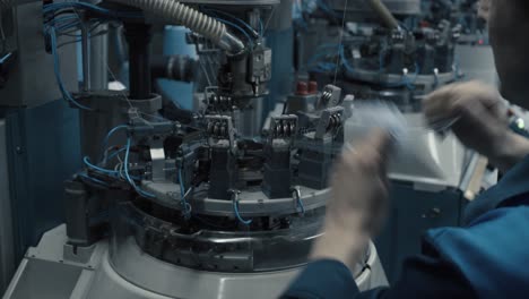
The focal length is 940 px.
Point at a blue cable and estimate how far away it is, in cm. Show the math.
Position in the image: (59, 73)
Endpoints: (50, 27), (79, 108)
Size in the image = √((79 - 50)² + (108 - 27)²) = 86 px
Actual size ≈ 17.3 cm
Depth = focal length × actual size / size in the image = 940 × 17.3 / 86 = 189.1 cm
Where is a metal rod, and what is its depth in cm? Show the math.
Position in the image: (86, 58)
Endpoints: (84, 25), (86, 91)
Size in the image = √((86 - 84)² + (91 - 25)²) = 66 px
Actual size ≈ 13.7 cm
Depth = focal length × actual size / size in the image = 940 × 13.7 / 66 = 195.1 cm
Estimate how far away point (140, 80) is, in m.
1.914
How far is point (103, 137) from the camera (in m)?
1.950
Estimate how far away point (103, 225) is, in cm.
189.8
